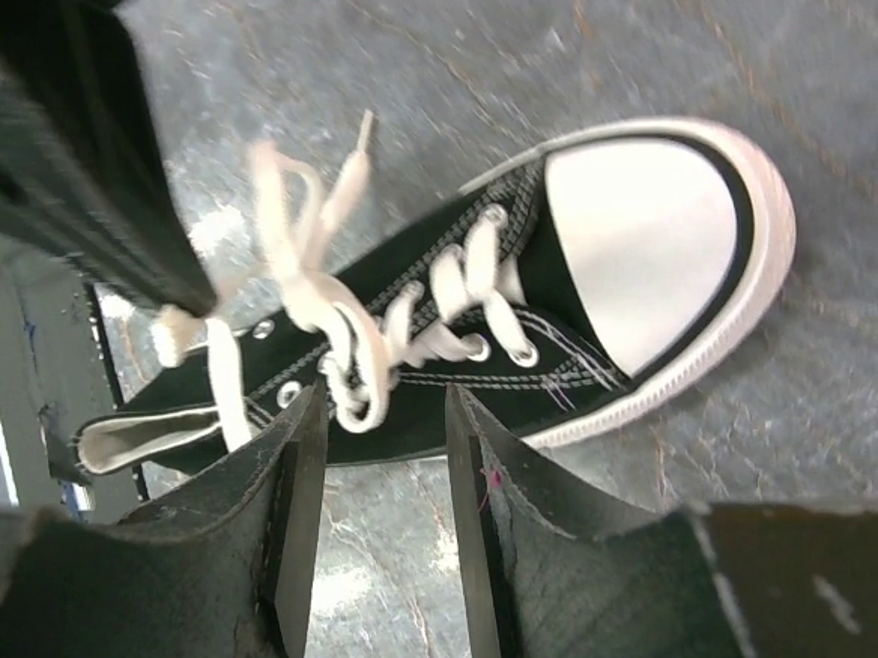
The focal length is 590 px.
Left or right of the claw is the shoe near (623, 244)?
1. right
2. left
1
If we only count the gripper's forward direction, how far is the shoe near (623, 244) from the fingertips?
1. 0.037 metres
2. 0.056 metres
1
